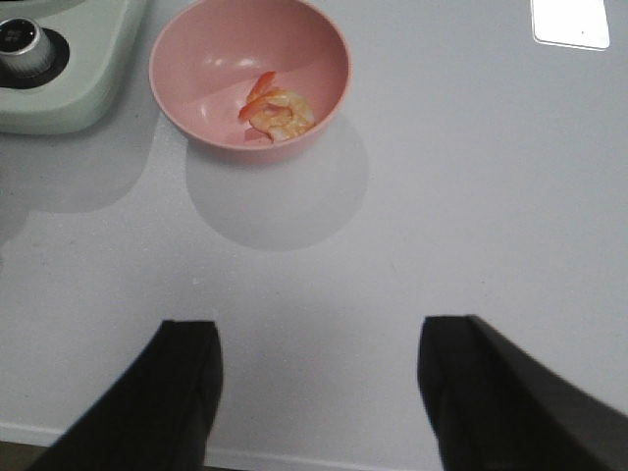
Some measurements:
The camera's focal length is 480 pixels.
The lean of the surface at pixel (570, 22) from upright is 90 degrees.
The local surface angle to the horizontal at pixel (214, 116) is 22 degrees.
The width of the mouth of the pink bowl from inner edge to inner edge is 125 millimetres.
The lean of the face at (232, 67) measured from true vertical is 54 degrees.
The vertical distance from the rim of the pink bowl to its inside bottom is 49 millimetres.
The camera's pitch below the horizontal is 68 degrees.
